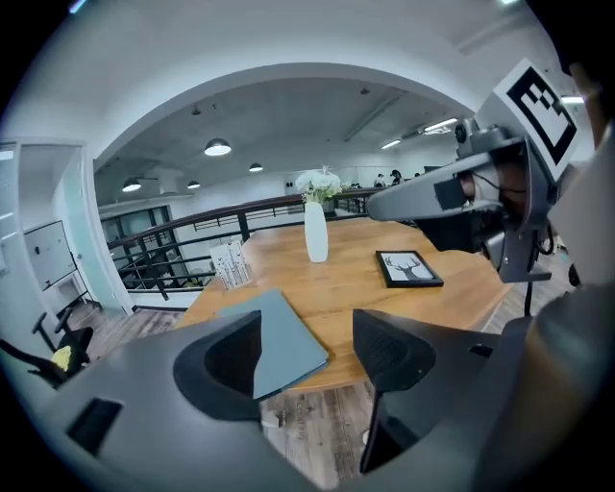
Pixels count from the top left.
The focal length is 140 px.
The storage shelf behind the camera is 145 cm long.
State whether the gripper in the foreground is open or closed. It is open.
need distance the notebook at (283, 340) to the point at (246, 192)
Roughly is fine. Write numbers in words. Six hundred forty-two centimetres.
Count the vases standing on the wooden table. There is one vase on the table.
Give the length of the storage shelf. 145 cm
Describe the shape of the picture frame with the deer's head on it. Rectangular.
